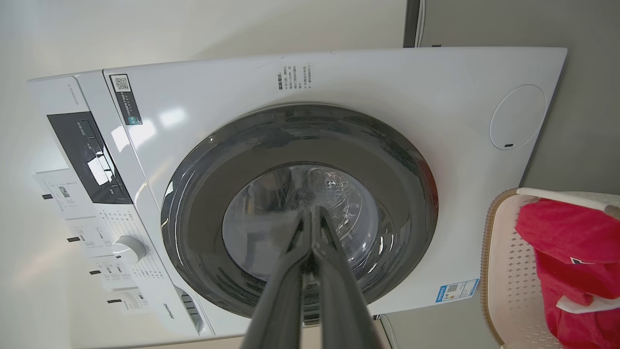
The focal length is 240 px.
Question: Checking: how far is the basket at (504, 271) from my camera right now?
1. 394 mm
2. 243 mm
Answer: 1.

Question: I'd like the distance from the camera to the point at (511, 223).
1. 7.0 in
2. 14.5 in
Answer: 2.

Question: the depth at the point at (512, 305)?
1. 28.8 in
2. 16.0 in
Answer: 2.

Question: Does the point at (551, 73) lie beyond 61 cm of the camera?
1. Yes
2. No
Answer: 2.

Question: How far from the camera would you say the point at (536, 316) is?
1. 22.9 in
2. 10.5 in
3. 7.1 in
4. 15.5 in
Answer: 4.

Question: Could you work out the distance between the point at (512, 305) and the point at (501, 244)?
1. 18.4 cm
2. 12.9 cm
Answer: 2.

